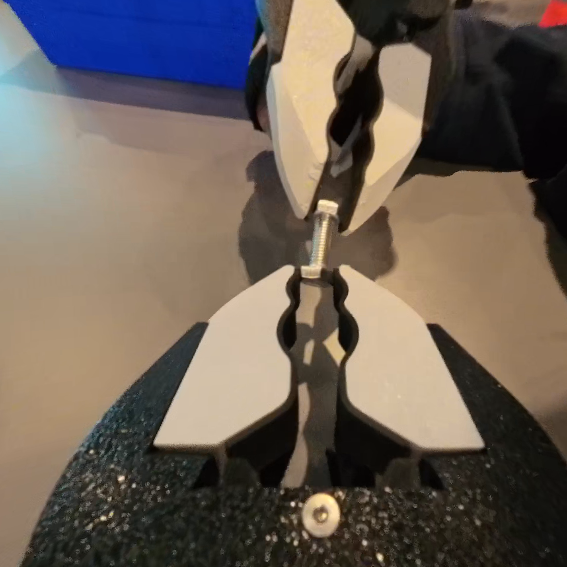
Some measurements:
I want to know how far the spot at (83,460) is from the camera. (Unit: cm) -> 6.4
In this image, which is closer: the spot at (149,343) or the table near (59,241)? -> spot at (149,343)
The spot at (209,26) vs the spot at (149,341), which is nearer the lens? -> spot at (149,341)
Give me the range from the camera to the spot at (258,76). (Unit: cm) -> 15.6
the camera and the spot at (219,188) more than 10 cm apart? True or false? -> True.
